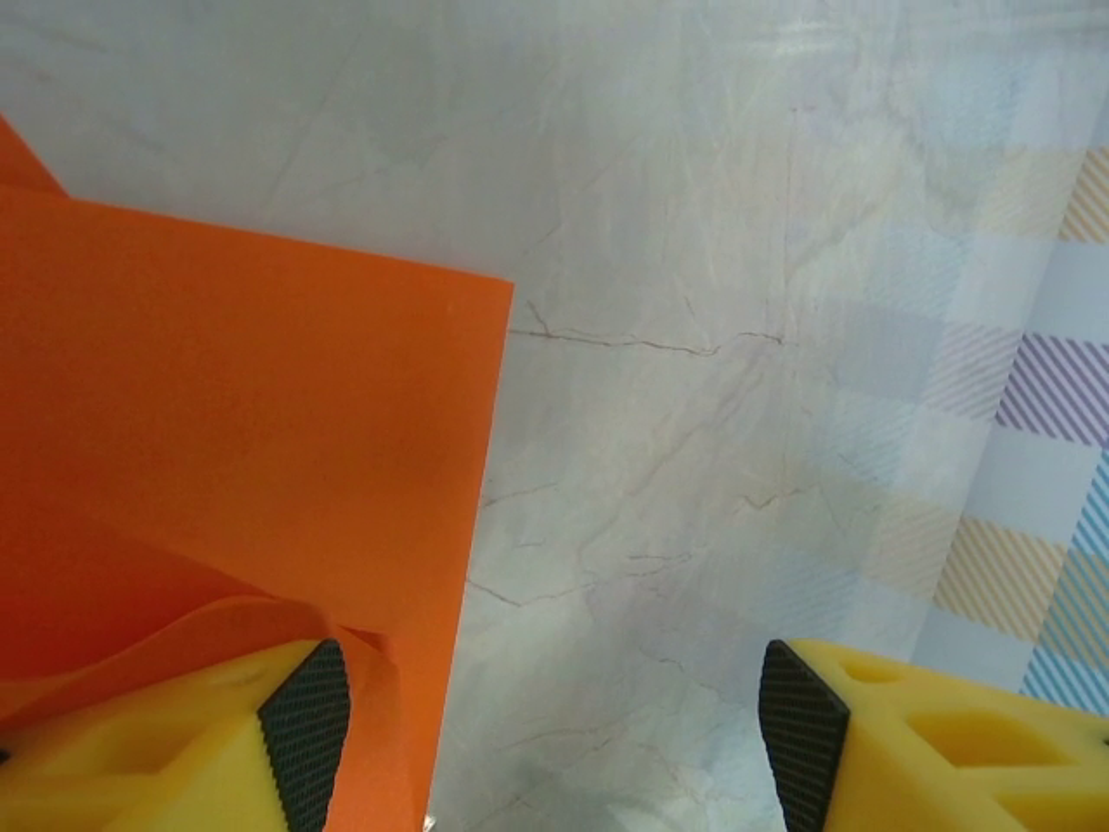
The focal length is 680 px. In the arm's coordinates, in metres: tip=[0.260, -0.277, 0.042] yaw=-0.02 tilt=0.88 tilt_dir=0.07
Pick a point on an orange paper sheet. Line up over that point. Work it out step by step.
Orange paper sheet: pixel (245, 415)
Where the gripper would land: (430, 604)
Error right in the image ≈ -0.024 m
Error up in the image ≈ 0.040 m
Image right, in the arm's axes = (cos(yaw), sin(yaw)) = (cos(-0.02), sin(-0.02)) = (1.000, -0.020)
Image up, in the arm's axes = (-sin(yaw), cos(yaw)) = (0.020, 1.000)
Move = error right × image right + error up × image up = -0.024 × (1.000, -0.020) + 0.040 × (0.020, 1.000) = (-0.023, 0.040) m
Goal = tip + move = (0.260, -0.277) + (-0.023, 0.040) = (0.237, -0.237) m
Length of the move = √((-0.023)² + 0.040²) = 0.046 m
Lined up to begin with (within 0.02 m)? 0.046 ≥ 0.02, so no
